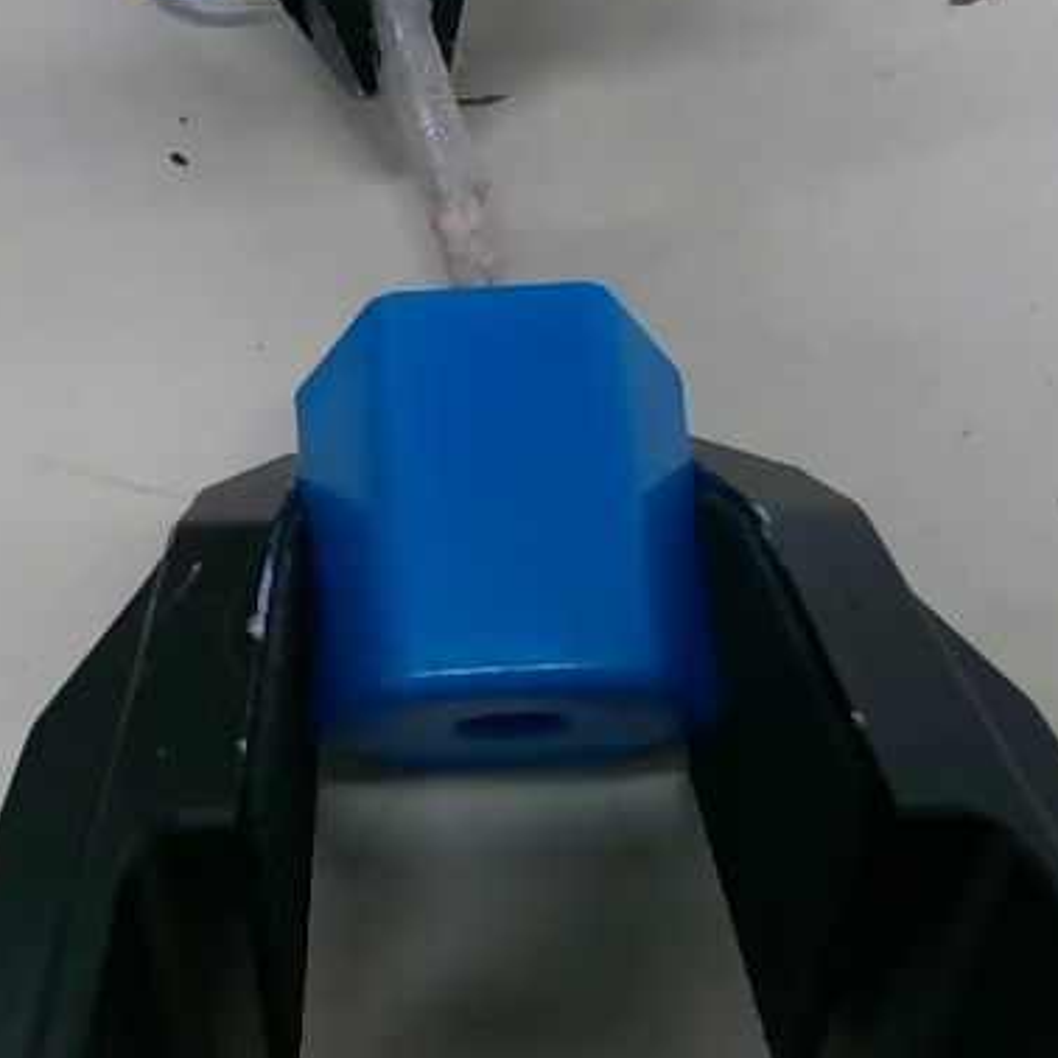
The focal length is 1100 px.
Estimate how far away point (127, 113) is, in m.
0.13
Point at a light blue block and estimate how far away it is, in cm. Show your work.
Location: (496, 449)
Opposite edges: (310, 540), (690, 512)
Size in the image = √((690 - 310)² + (540 - 512)²) = 381 px
Actual size ≈ 2.8 cm
Distance = focal length × actual size / size in the image = 1100 × 2.8 / 381 = 8.1 cm
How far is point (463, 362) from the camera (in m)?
0.08
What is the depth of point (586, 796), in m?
0.09
